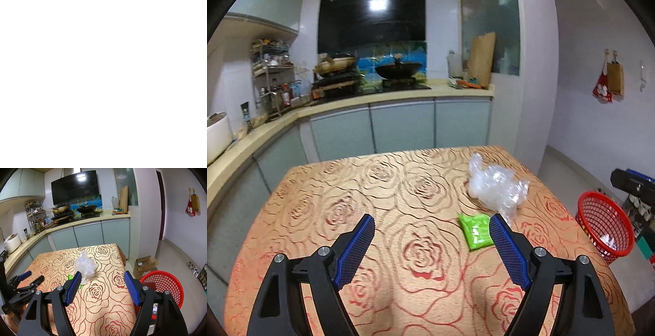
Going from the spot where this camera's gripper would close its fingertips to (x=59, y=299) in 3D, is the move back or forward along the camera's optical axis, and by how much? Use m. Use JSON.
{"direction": "back", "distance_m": 0.071}

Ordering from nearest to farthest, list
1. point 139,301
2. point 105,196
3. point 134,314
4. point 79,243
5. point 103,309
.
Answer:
point 139,301
point 134,314
point 103,309
point 79,243
point 105,196

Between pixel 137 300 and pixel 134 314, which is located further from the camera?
pixel 134 314

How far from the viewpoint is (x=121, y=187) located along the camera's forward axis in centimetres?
90.8

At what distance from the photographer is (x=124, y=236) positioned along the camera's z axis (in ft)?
3.538

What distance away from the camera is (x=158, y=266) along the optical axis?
1.102 meters

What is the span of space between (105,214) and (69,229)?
1.844ft

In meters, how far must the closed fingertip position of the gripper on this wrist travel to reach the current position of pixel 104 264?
0.222

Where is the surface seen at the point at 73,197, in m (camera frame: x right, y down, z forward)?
(-0.503, -0.956, 1.064)

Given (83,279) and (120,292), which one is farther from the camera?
(83,279)

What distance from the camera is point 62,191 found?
93.8cm

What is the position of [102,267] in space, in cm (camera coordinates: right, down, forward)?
(-0.2, 6.0, 33.9)

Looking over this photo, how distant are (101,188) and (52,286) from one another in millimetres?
1561

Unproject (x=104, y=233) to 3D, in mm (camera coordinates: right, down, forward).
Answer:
(21, -256, 1022)

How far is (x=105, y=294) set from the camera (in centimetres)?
22.9

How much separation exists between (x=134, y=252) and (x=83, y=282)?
932 mm

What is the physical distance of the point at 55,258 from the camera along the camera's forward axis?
44.2cm

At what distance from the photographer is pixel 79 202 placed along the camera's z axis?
120.9cm

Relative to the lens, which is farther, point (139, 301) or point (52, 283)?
point (52, 283)

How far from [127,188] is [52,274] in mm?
1141

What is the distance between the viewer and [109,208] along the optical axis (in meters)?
1.329

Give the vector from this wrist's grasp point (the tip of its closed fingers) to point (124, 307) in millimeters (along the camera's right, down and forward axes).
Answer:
(59, 118, 53)

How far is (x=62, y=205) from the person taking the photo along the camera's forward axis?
96.1 cm

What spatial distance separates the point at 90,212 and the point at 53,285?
3.664 feet

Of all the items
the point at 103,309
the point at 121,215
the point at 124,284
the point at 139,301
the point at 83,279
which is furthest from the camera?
the point at 121,215

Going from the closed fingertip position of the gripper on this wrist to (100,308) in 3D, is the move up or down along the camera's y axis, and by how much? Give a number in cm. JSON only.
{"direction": "down", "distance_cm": 12.3}

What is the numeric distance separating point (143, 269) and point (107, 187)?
1.475m
